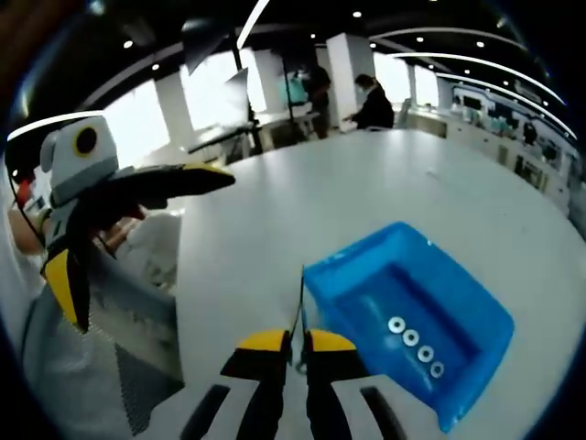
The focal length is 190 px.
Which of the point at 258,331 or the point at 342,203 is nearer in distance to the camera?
the point at 258,331

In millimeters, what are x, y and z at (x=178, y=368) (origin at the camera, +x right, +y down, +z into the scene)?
(-128, 145, 146)

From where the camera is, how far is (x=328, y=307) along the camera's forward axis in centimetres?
13.3

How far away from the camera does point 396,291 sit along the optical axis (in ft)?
0.580

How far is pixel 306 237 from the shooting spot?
0.270 meters

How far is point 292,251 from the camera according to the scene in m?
0.255

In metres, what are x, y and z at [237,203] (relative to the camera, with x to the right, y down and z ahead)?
(-0.119, -0.065, 0.387)

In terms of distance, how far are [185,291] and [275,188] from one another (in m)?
0.280

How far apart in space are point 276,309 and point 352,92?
3718 mm

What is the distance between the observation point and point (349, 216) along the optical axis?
294 mm

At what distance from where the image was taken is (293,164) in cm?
51.8

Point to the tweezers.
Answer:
(301, 298)

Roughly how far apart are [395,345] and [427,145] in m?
0.784

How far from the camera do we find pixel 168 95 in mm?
2415

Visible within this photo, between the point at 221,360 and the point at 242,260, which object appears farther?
the point at 242,260

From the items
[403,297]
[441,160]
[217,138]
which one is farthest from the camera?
[217,138]

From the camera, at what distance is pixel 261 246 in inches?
10.71

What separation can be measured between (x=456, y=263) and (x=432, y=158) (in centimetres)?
52.9
